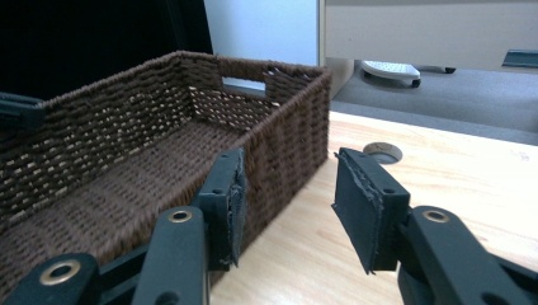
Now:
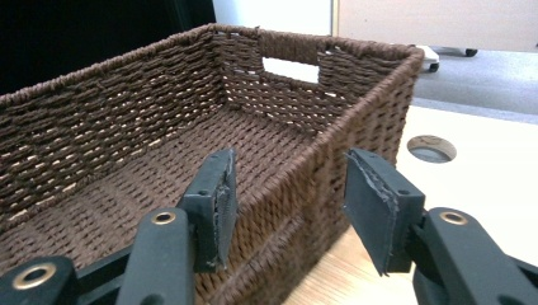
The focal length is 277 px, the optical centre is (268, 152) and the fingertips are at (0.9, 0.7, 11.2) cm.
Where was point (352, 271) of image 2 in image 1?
[311, 245]
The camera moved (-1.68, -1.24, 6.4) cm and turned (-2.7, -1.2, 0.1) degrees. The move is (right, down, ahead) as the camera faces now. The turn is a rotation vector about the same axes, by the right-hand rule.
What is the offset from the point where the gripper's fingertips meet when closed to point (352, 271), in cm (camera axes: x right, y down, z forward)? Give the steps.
Same point in image 1: (311, 245)
Lens distortion: small
Without the rotation = (311, 245) rotated by (2.7, 1.2, -0.1) degrees = (316, 231)
Shift in y = 231 − 271 = -40 px
Pixels from centre = 231 − 152 = 79 px
Depth = (focal length × move down − pixels from centre × move ahead) ÷ shift = (277 × (-1.24) − 79 × 6.4) ÷ (-40) = (-343.48 − 505.6) ÷ (-40) = -849.08 ÷ (-40) = 21.2 cm
Right of the camera = (x − centre x) × depth ÷ focal length = (352 − 268) × 21.2 ÷ 277 = 6.4 cm
Down from the camera = (y − centre y) × depth ÷ focal length = (271 − 152) × 21.2 ÷ 277 = 9.1 cm
Offset = (right, down, depth) − fingertips = (6.4, 9.1, 21.2) − (0.9, 0.7, 11.2) = (5.5, 8.4, 10.0) cm
Would closing now pinch that exact spot? no
